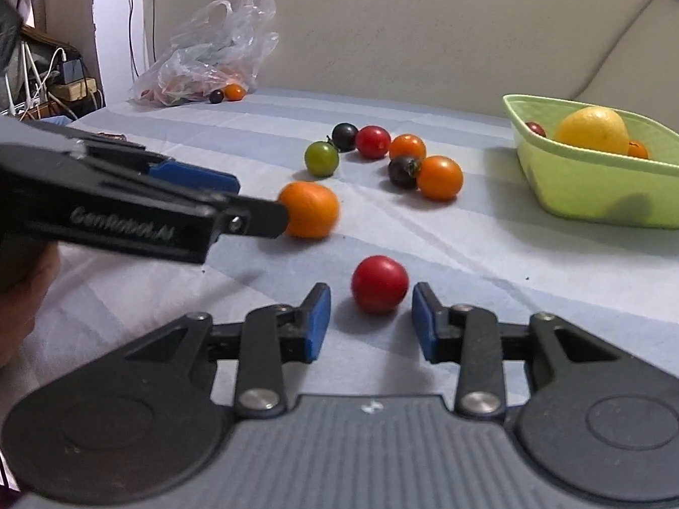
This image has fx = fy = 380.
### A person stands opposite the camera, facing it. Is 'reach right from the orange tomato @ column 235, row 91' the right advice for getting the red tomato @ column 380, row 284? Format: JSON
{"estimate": "no"}

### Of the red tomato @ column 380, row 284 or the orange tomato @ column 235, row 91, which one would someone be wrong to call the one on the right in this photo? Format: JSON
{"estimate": "the orange tomato"}

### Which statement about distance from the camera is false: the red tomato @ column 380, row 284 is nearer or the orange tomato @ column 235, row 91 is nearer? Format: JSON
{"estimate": "the orange tomato is nearer"}

